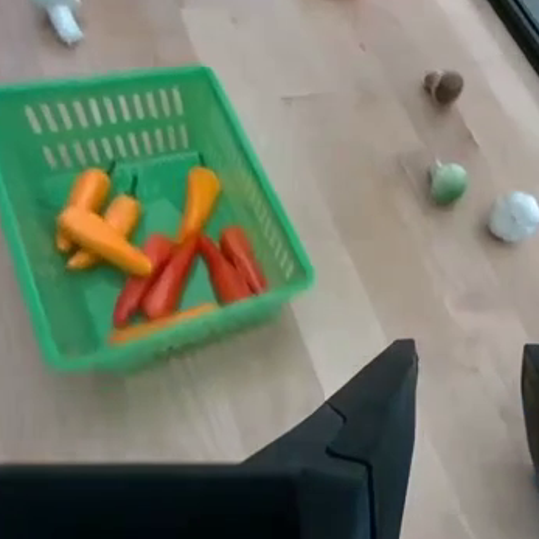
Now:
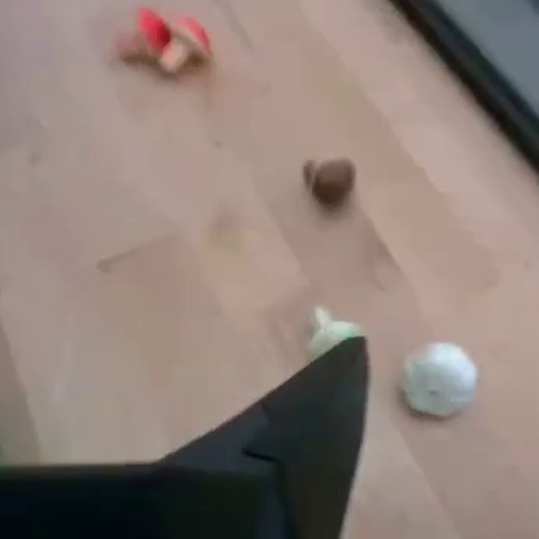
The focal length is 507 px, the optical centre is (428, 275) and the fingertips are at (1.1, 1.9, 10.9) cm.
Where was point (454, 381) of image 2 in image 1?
[529, 213]
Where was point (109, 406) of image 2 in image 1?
[299, 184]
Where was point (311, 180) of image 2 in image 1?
[433, 84]
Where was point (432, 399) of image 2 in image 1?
[511, 224]
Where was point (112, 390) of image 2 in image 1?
[299, 176]
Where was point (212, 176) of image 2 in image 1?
[358, 66]
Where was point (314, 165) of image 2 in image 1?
[438, 74]
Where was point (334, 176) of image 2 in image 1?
[452, 84]
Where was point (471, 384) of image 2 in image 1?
[538, 220]
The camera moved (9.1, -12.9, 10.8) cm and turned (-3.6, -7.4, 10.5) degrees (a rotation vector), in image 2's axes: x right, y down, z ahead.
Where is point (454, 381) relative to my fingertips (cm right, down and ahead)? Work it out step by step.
Match in image 1: (529, 213)
Lens distortion: small
Corrected for the turn = (529, 213) rotated by (3.6, 7.4, -10.5) degrees = (584, 153)
Shift in y = 153 - 381 = -228 px
Pixels from centre = 153 - 275 = -122 px
Depth = (focal length * move down - pixels from centre * move ahead) / shift = (507 * (-12.9) - (-122) * 10.8) / (-228) = (-6540.3 - (-1317.6)) / (-228) = -5222.7 / (-228) = 22.9 cm
Right of the camera = (x - centre x) * depth / focal length = (454 - 428) * 22.9 / 507 = 1.2 cm
Down from the camera = (y - centre y) * depth / focal length = (381 - 275) * 22.9 / 507 = 4.8 cm
Offset = (right, down, depth) - fingertips = (1.2, 4.8, 22.9) - (1.1, 1.9, 10.9) = (0.1, 2.9, 12.0) cm
If I closed now, would that point be between the fingertips? no
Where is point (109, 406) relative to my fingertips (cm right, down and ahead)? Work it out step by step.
Match in image 1: (299, 184)
Lens distortion: small
Corrected for the turn = (299, 184) rotated by (3.6, 7.4, -10.5) degrees = (348, 173)
Shift in x = 348 - 109 = 239 px
Pixels from centre = 348 - 428 = -80 px
Depth = (focal length * move right - pixels from centre * move ahead) / shift = (507 * 9.1 - (-80) * 10.8) / 239 = (4613.7 - (-864)) / 239 = 5477.7 / 239 = 22.9 cm
Right of the camera ≈ -14.6 cm
Down from the camera ≈ 6.0 cm
Offset = (right, down, depth) - fingertips = (-14.6, 6.0, 22.9) - (1.1, 1.9, 10.9) = (-15.7, 4.1, 12.0) cm
If I closed now, would that point be between the fingertips? no
